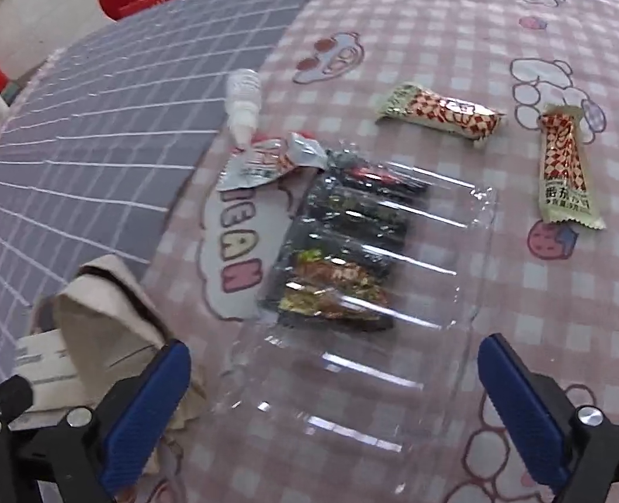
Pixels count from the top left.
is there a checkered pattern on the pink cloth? yes, the pink cloth has a checkered pattern.
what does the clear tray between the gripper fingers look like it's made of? it looks like it's made of thin see-through plastic.
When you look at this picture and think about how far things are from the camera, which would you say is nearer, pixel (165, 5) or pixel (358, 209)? pixel (358, 209)
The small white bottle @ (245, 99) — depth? 0.211 m
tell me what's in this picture a gripper with two blue-padded fingers is over a pink and white cloth with a clear tray holding dark packets, a few wrapped snacks, a little white bottle and a beige fabric item around it.
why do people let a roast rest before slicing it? resting lets the juices settle back into the meat so less runs out when you cut it.
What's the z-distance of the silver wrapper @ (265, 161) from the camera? 0.205 m
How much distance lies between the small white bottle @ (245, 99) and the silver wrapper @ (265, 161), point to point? 0.046 m
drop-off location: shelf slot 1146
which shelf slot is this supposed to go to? it's supposed to go to shelf slot 1146.
